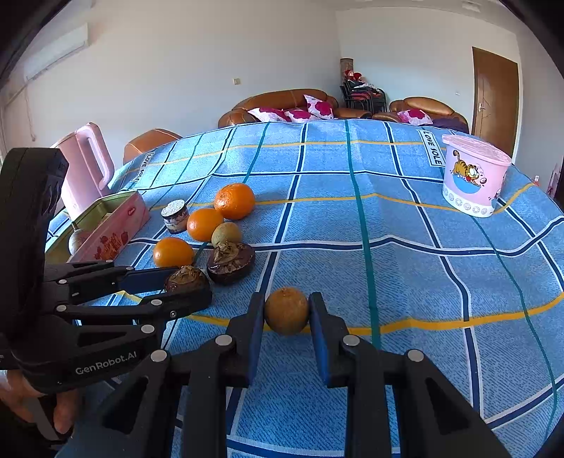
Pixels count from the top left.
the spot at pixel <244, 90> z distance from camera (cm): 227.1
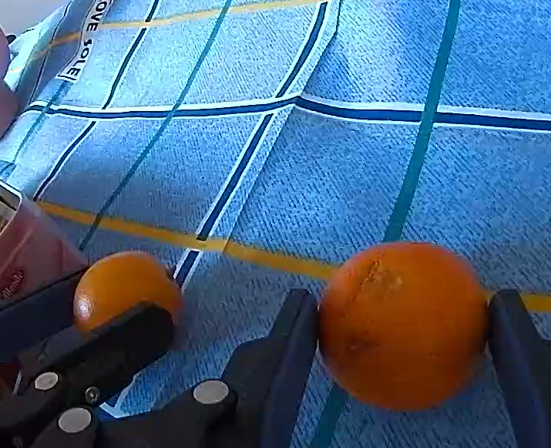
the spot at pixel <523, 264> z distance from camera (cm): 13.3
